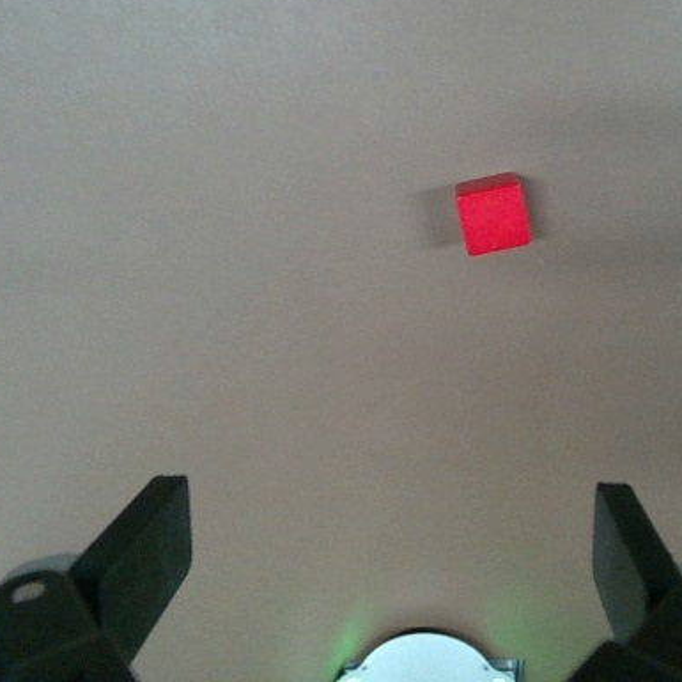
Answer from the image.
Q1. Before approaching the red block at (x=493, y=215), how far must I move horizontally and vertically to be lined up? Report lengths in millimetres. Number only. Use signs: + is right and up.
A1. [53, 68]

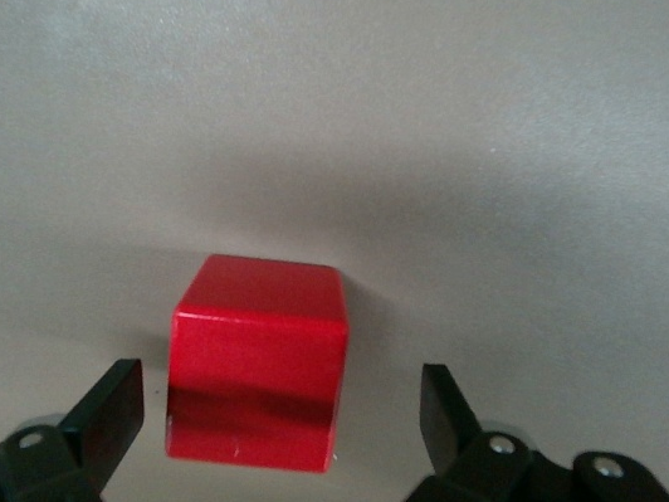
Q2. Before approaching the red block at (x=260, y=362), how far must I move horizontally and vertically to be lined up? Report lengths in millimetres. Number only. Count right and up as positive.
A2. [-4, 25]

